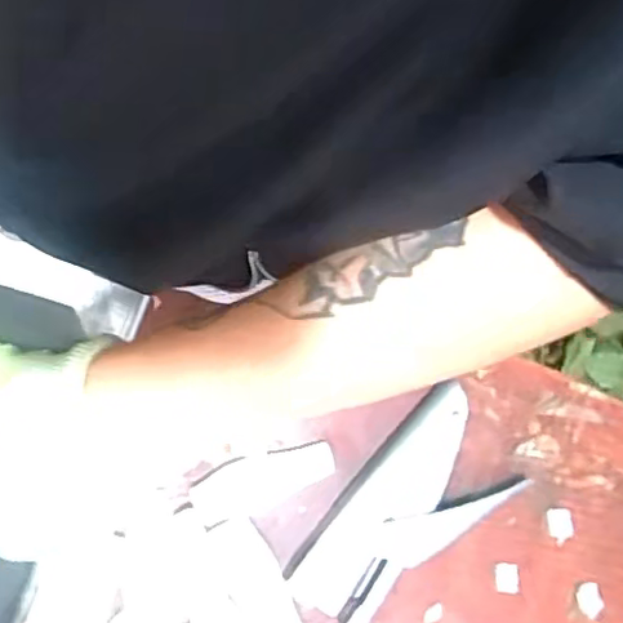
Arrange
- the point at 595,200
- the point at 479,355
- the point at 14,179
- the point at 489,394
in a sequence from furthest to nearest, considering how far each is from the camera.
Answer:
the point at 489,394 > the point at 479,355 > the point at 14,179 > the point at 595,200

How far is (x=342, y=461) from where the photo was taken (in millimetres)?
482

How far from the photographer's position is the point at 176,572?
454mm

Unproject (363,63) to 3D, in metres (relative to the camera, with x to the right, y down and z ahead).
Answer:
(0.013, -0.067, 0.194)

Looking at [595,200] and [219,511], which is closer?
[595,200]

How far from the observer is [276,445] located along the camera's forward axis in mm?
480

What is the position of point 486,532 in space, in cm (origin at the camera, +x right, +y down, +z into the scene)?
(10.0, 12.7, 49.9)

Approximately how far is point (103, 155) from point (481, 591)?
1.226ft

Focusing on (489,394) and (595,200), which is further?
(489,394)

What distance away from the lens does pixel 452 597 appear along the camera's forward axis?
49.3 cm

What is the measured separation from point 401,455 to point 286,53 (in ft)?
1.098

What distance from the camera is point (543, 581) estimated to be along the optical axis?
0.506 m

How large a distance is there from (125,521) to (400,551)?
0.525ft

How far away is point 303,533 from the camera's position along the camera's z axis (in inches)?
18.60

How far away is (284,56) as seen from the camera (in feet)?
0.612

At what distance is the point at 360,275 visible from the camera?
0.951 ft

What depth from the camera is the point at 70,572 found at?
44.1 centimetres

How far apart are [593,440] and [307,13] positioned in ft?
1.364

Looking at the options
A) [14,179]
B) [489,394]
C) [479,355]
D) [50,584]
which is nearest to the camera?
[14,179]

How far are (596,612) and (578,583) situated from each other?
0.053 feet

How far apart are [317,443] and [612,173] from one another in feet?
0.996

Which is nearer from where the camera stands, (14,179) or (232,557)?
(14,179)

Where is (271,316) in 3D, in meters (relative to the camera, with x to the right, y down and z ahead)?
(-0.017, 0.000, 0.292)
